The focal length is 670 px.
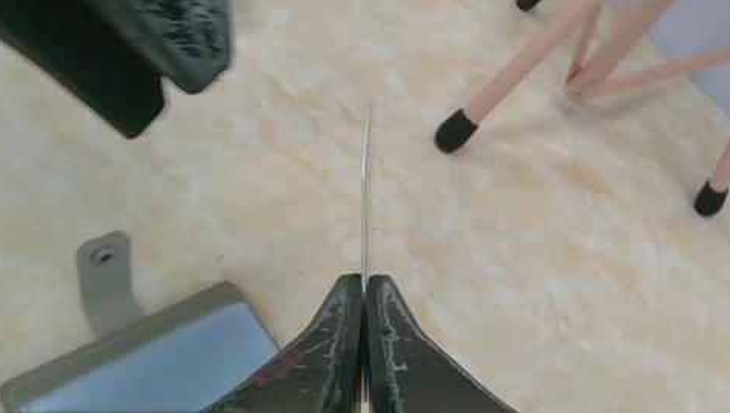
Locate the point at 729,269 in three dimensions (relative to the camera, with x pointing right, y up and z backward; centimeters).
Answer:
(26.5, -4.6, -47.4)

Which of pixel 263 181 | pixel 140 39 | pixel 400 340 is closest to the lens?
pixel 400 340

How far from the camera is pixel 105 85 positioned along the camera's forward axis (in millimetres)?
160

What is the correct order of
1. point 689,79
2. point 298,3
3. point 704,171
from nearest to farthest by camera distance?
point 298,3
point 704,171
point 689,79

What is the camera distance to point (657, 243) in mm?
458

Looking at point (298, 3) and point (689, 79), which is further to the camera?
point (689, 79)

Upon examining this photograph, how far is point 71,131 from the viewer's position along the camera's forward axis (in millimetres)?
333

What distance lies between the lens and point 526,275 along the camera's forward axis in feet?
1.286

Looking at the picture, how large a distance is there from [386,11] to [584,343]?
0.283 meters

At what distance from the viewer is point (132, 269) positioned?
0.988ft

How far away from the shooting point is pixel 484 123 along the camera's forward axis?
0.467 m

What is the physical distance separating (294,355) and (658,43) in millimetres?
664

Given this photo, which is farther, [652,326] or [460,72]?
[460,72]

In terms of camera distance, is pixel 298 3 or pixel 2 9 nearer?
pixel 2 9

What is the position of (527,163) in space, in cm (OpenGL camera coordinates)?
(11.3, 3.0, -45.7)

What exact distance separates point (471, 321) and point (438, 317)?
1.9cm

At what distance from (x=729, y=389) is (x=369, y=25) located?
34.0 cm

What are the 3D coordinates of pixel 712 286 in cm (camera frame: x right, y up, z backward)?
(24.2, -5.6, -45.4)

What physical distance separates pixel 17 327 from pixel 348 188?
0.181 meters

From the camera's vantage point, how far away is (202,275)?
31.3cm

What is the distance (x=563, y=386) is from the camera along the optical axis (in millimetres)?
352

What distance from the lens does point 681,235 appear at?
0.475 m

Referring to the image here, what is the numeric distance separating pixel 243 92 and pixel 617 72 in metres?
0.358
